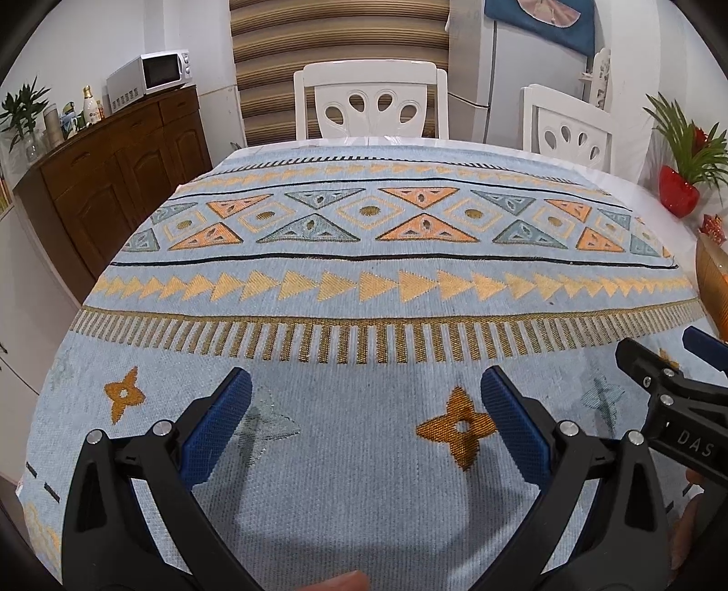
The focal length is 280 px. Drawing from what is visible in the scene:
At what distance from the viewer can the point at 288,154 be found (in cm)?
39.0

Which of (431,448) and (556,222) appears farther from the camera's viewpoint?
(556,222)

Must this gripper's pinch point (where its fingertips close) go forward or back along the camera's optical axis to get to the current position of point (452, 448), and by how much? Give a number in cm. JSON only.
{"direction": "back", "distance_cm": 1.9}

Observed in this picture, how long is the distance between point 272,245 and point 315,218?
0.049 m

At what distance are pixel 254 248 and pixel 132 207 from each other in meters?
1.176

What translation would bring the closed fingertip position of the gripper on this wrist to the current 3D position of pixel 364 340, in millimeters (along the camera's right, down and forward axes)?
(1, -7, 25)

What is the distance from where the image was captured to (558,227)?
0.238 metres

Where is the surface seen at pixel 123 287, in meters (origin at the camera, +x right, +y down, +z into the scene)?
(-0.221, -0.004, 0.187)

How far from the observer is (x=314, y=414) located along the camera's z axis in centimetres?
12.5

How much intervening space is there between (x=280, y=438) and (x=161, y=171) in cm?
148.5

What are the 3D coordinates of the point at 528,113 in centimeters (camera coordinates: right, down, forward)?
(39.9, -43.3, 49.4)

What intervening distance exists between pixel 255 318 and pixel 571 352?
20.3 cm

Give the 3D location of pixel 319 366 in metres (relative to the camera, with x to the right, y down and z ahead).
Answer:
(-0.024, 0.040, 0.144)

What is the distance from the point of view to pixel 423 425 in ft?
0.395

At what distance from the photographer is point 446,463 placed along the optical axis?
0.350 ft

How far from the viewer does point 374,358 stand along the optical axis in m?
0.148

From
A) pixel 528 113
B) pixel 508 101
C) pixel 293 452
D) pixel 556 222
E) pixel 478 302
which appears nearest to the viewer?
pixel 293 452

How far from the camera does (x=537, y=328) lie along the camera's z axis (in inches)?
6.14

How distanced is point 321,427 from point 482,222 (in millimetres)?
217

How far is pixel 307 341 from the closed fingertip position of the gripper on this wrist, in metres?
0.041

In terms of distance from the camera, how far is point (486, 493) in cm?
9.3

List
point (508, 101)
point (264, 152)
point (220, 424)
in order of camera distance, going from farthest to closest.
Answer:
point (508, 101) → point (264, 152) → point (220, 424)

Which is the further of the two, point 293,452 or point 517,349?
point 517,349

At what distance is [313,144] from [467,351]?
0.459 meters

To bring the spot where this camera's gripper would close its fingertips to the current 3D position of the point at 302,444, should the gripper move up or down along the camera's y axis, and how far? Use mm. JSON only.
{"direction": "down", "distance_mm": 36}

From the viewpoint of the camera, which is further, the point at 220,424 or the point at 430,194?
the point at 430,194

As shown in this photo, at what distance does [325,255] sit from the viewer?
20.8 cm
